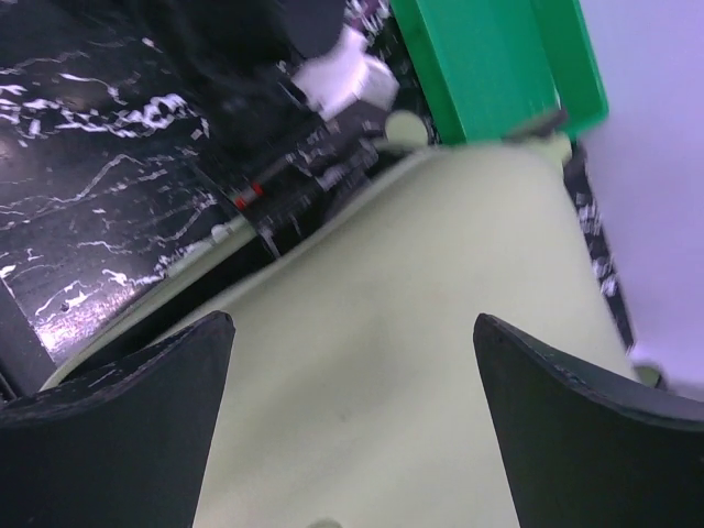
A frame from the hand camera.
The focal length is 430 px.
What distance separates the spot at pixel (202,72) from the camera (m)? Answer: 0.251 m
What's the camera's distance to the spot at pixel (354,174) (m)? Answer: 0.301 m
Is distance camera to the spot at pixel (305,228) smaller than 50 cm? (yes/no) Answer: yes
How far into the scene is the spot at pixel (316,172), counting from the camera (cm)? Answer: 29.5 cm
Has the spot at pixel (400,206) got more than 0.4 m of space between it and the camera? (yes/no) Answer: no
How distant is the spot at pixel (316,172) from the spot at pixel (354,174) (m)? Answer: 0.027 m
